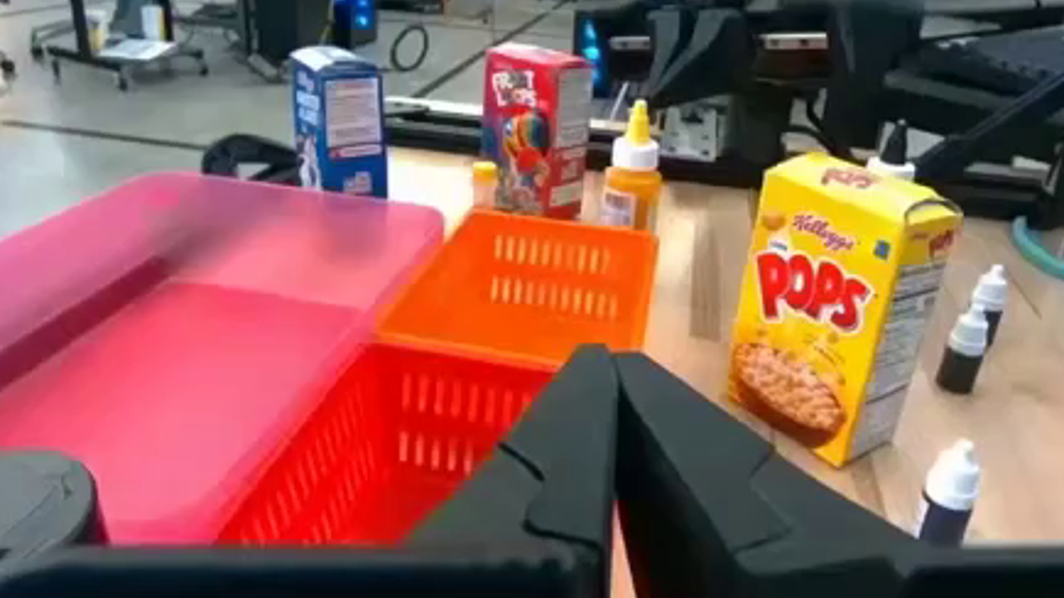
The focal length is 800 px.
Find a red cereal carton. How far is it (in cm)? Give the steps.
Position in the image: (535, 77)
Endpoints: (483, 126), (588, 135)
Span in pixels = sqrt((588 - 483)^2 + (135 - 126)^2) = 105 px
True span: about 7.7 cm
Depth = focal length * true span / span in pixels = 800 * 7.7 / 105 = 58.7 cm
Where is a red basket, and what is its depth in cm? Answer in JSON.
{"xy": [420, 408], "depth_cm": 32.6}
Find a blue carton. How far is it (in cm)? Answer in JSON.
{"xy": [339, 87], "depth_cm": 49.1}
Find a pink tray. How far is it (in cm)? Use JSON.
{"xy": [136, 336], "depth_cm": 41.8}
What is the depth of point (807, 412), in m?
0.364
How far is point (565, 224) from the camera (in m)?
0.454
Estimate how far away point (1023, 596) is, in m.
0.035
